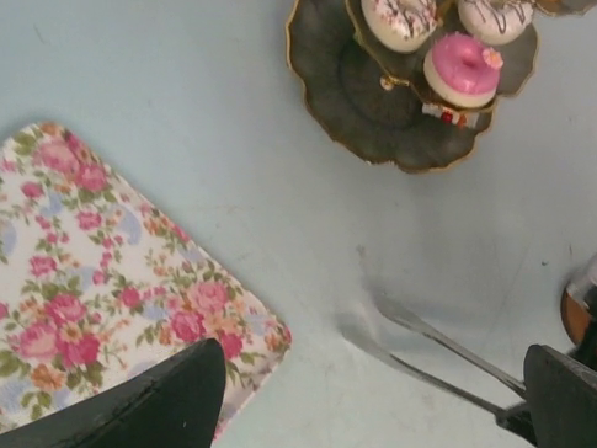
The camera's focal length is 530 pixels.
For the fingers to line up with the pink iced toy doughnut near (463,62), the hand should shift 79 millimetres to the right.
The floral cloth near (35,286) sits 404 millimetres from the gripper's fingertips.
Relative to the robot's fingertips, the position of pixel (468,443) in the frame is lower.
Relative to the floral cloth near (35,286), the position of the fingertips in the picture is lower.
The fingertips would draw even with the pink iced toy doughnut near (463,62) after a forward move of 365 millimetres.
